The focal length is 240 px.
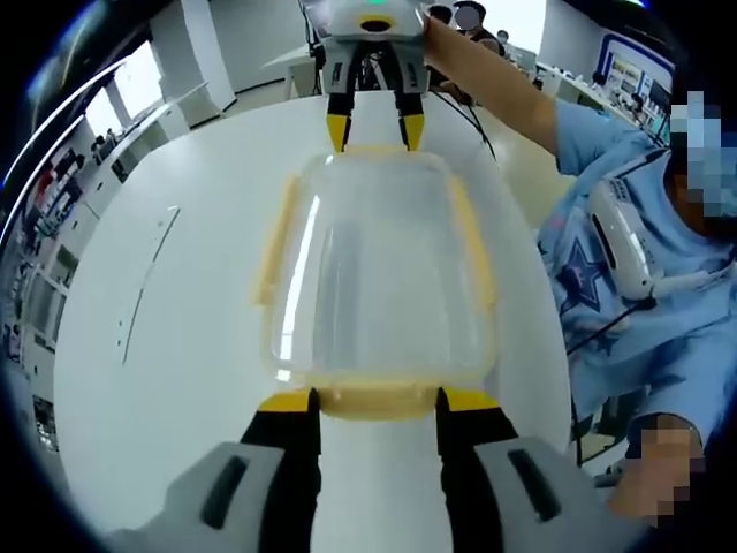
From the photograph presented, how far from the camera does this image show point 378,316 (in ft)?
0.594

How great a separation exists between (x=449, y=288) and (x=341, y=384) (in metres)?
0.119

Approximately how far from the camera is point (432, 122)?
1.304 ft

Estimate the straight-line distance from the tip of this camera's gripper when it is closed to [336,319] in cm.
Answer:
6.5

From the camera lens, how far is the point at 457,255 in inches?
7.90

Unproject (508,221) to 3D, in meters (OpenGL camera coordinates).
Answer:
(0.165, 0.065, -0.263)

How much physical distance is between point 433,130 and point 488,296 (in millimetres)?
375

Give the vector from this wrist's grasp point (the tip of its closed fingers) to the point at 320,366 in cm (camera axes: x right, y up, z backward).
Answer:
(-3.7, -1.6, -4.0)

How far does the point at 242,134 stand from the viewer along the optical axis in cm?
44.6

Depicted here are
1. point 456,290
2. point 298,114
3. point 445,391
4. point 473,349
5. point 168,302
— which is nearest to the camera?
point 445,391

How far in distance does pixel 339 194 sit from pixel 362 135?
0.224 metres

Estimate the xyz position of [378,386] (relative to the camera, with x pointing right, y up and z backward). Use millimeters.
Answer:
(2, -50, -102)

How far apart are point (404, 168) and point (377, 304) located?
136mm

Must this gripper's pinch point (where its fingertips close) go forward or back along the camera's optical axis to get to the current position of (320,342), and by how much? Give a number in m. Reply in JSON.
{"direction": "forward", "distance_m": 0.049}

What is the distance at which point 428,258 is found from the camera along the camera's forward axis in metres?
0.201

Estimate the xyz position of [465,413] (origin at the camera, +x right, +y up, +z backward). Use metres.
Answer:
(0.034, -0.051, -0.076)

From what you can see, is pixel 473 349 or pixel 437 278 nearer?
pixel 473 349

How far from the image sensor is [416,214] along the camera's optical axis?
220mm

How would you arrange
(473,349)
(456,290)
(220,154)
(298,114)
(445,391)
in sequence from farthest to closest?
(298,114)
(220,154)
(456,290)
(473,349)
(445,391)

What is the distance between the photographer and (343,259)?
0.204 meters

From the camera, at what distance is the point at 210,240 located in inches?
10.86

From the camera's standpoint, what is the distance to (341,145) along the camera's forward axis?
20.3 cm

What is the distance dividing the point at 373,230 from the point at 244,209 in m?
0.207

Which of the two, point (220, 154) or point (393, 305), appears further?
point (220, 154)

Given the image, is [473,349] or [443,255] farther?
[443,255]

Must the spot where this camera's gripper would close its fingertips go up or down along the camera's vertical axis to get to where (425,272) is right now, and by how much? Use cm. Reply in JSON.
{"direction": "up", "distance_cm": 5.2}

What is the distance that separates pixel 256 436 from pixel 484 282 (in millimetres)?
133
